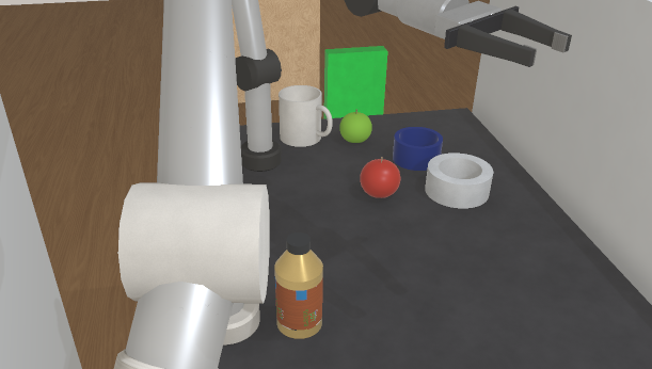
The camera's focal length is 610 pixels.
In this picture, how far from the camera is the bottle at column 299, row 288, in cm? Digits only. 76.0
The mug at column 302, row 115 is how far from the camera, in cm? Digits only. 123.1
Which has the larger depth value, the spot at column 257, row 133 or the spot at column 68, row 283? spot at column 68, row 283
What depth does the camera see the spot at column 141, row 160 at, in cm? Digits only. 281.8
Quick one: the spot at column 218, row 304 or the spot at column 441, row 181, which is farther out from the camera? spot at column 441, row 181
